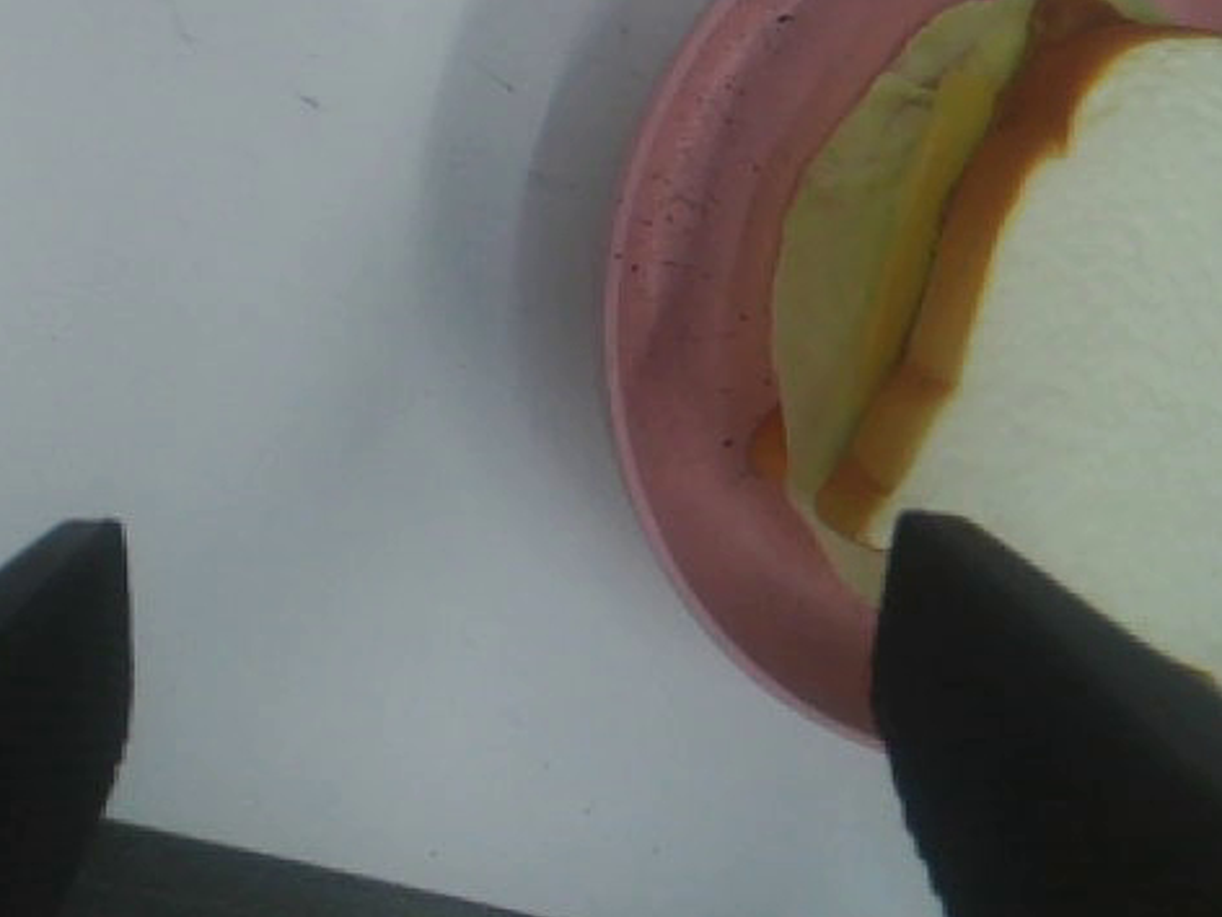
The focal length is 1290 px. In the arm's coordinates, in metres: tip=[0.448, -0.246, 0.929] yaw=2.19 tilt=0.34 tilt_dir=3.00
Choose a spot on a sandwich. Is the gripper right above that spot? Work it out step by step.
Sandwich: pixel (1130, 327)
Where the gripper would land: (301, 320)
Gap right in the image ~ 0.170 m
Gap up in the image ~ 0.001 m
Image right, in the arm's axes = (cos(yaw), sin(yaw)) = (cos(2.19), sin(2.19)) = (-0.580, 0.814)
Image up, in the arm's axes = (-sin(yaw), cos(yaw)) = (-0.814, -0.580)
Move = gap right * image right + gap up * image up = 0.170 * (-0.580, 0.814) + 0.001 * (-0.814, -0.580) = (-0.099, 0.138) m
Goal = tip + move = (0.448, -0.246) + (-0.099, 0.138) = (0.349, -0.108) m
Distance to move = sqrt((-0.099)**2 + 0.138**2) = 0.170 m
Lined up (within 0.02 m)? 0.170 >= 0.02, so no
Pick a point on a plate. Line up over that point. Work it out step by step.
Plate: pixel (715, 353)
Where the gripper would land: (301, 320)
Gap right in the image ~ 0.098 m
Gap up in the image ~ -0.011 m
Image right, in the arm's axes = (cos(yaw), sin(yaw)) = (cos(2.19), sin(2.19)) = (-0.580, 0.814)
Image up, in the arm's axes = (-sin(yaw), cos(yaw)) = (-0.814, -0.580)
Move = gap right * image right + gap up * image up = 0.098 * (-0.580, 0.814) + (-0.011) * (-0.814, -0.580) = (-0.048, 0.086) m
Goal = tip + move = (0.448, -0.246) + (-0.048, 0.086) = (0.400, -0.160) m
Distance to move = sqrt((-0.048)**2 + 0.086**2) = 0.098 m
Lined up before the move (within 0.02 m)? 0.098 >= 0.02, so no
